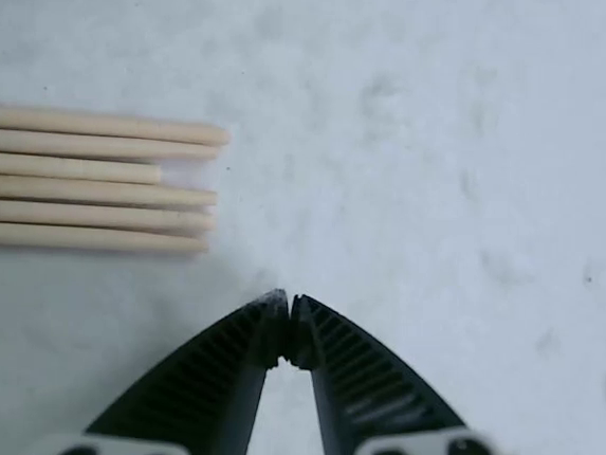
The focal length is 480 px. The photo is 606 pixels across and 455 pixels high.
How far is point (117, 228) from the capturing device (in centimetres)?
13.6

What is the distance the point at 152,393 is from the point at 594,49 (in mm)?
220

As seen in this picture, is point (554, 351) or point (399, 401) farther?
point (554, 351)

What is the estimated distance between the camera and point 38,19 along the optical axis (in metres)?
0.136

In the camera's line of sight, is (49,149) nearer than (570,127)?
Yes

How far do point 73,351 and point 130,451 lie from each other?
6.3cm

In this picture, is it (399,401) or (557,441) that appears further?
(557,441)

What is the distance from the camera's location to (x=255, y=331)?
11.5 cm

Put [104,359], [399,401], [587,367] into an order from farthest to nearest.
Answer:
[587,367] → [104,359] → [399,401]

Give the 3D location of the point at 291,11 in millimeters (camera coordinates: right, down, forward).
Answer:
(-4, -72, 161)

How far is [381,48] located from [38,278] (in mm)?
132

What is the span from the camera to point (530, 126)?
187mm

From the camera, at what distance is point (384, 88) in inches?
6.65

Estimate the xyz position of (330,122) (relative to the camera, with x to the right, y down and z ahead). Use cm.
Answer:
(0.9, -3.5, 16.0)

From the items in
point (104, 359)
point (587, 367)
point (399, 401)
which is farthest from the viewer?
point (587, 367)

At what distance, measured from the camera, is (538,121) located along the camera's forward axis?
189 mm

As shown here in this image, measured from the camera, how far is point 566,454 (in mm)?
172

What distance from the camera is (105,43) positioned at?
14.0cm

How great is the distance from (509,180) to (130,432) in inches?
6.11

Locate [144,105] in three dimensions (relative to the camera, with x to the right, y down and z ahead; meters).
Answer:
(-0.046, -0.036, 0.141)

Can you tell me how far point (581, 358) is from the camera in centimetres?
18.0

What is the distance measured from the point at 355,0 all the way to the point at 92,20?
0.286ft
